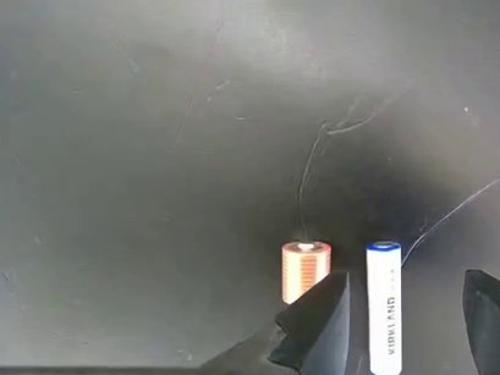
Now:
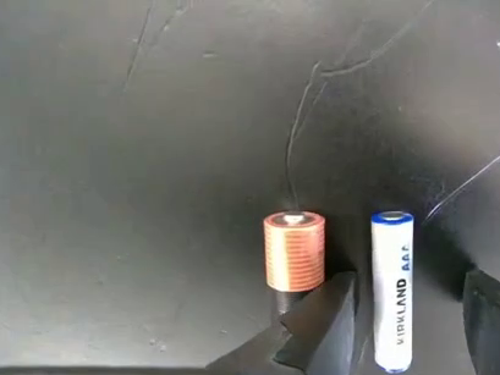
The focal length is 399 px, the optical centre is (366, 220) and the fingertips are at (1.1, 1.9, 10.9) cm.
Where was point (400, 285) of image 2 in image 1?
[390, 302]
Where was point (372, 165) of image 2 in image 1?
[368, 204]
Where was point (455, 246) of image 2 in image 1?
[438, 267]
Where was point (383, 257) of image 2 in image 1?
[375, 278]
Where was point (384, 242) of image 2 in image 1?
[376, 266]
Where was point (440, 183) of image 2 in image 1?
[423, 218]
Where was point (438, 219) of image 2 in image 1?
[422, 246]
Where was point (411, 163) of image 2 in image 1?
[400, 202]
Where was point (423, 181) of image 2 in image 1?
[410, 216]
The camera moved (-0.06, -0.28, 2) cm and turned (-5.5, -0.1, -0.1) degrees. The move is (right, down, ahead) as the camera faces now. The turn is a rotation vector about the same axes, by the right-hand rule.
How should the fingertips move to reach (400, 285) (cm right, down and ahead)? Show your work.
In image 1: (390, 302)
Lens distortion: small
Corrected for the turn = (390, 302) rotated by (5.5, 0.1, 0.1) degrees = (390, 263)
Shift in y = 263 - 285 = -22 px
Pixels from centre = 263 - 220 = 43 px
Depth = (focal length * move down - pixels from centre * move ahead) / shift = (399 * (-0.28) - 43 * 2) / (-22) = (-111.72 - 86) / (-22) = -197.72 / (-22) = 9.0 cm
Right of the camera = (x - centre x) * depth / focal length = (400 - 366) * 9.0 / 399 = 0.8 cm
Down from the camera = (y - centre y) * depth / focal length = (285 - 220) * 9.0 / 399 = 1.5 cm
Offset = (right, down, depth) - fingertips = (0.8, 1.5, 9.0) - (1.1, 1.9, 10.9) = (-0.3, -0.4, -1.9) cm
Would closing now pinch that exact spot? maybe
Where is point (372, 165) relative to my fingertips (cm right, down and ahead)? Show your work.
In image 1: (368, 204)
Lens distortion: small
Corrected for the turn = (368, 204) rotated by (5.5, 0.1, 0.1) degrees = (369, 165)
Shift in x = 369 - 372 = -3 px, too small to triangulate
Depth by eye ≈ 8.9 cm
Right of the camera = (x - centre x) * depth / focal length = (372 - 366) * 8.9 / 399 = 0.1 cm
Down from the camera = (y - centre y) * depth / focal length = (165 - 220) * 8.9 / 399 = -1.2 cm
Offset = (right, down, depth) - fingertips = (0.1, -1.2, 8.9) - (1.1, 1.9, 10.9) = (-1.0, -3.1, -2.0) cm
Would closing now pinch that exact spot? no
